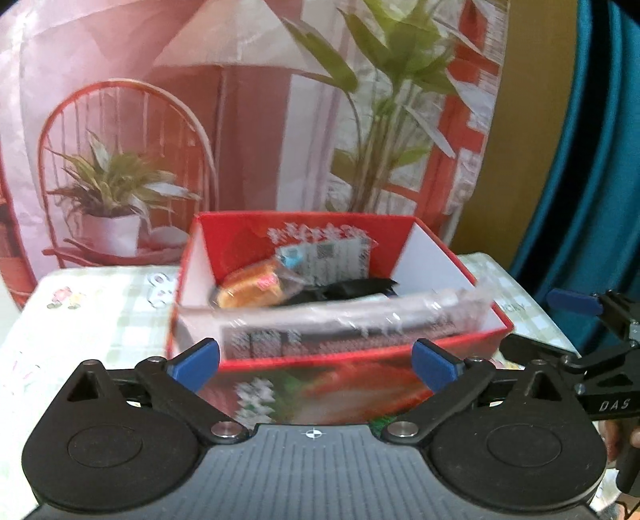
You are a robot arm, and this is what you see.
> red cardboard box visible?
yes
> Estimate the true distance between pixel x=189, y=93 and pixel x=216, y=113.
That's roughly 2.4 in.
> what's the real distance pixel x=249, y=115 to the wrapped orange bread at x=252, y=286
Roughly 11.4 in.
> Say the depth of the checked tablecloth at x=80, y=320.
The depth is 13.1 in.
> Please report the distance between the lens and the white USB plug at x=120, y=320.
I'd need a view that shows the white USB plug, and this one doesn't.
